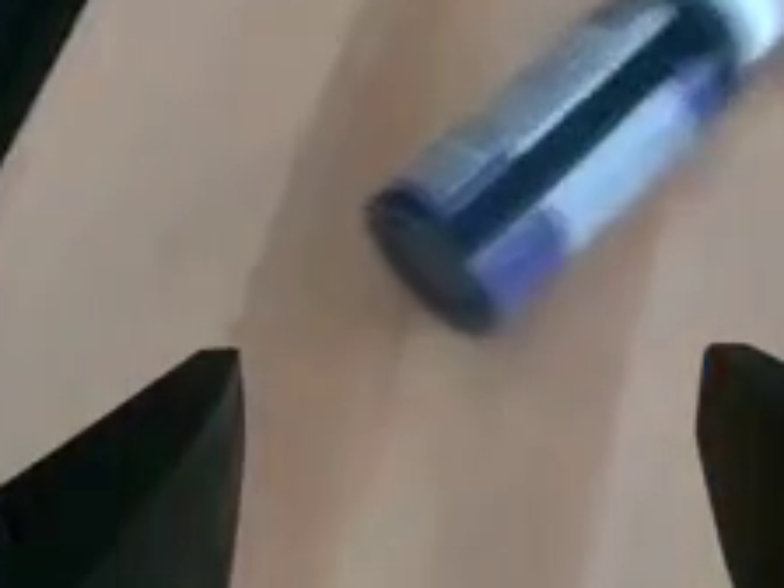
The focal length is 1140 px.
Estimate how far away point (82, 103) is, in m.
0.256
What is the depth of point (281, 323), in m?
0.231
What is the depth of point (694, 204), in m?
0.241
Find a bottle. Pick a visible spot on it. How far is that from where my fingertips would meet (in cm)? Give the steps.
Where the fingertips would meet: pixel (499, 410), depth ≈ 10.9 cm
Bottle: pixel (547, 166), depth ≈ 20.9 cm
Ahead = object depth − fingertip depth = 20.9 − 10.9 = 10.0 cm
Right of the fingertips ≈ 1.8 cm
Down from the fingertips ≈ -2.8 cm
Total distance = √(ahead² + right² + down²) = √(10.0² + 1.8² + (-2.8)²) = 10.5 cm
